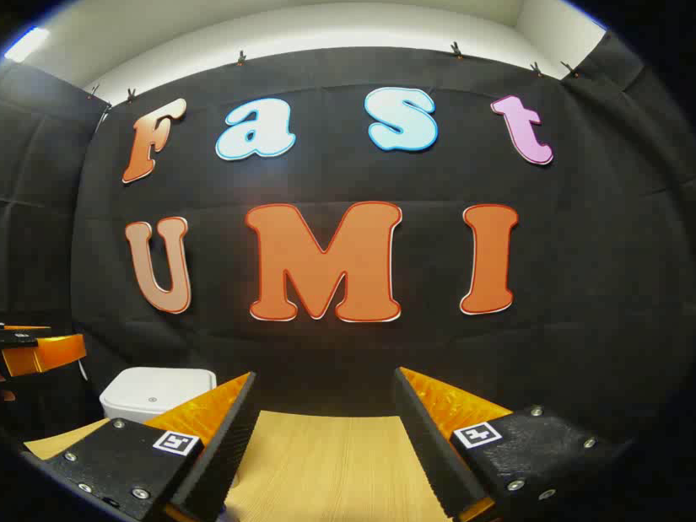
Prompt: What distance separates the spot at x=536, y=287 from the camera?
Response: 0.691 m

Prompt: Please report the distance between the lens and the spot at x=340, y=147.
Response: 0.675 m

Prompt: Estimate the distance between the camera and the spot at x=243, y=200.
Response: 0.660 m

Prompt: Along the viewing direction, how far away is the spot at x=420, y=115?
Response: 0.671 m

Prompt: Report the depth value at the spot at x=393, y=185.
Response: 0.683 m

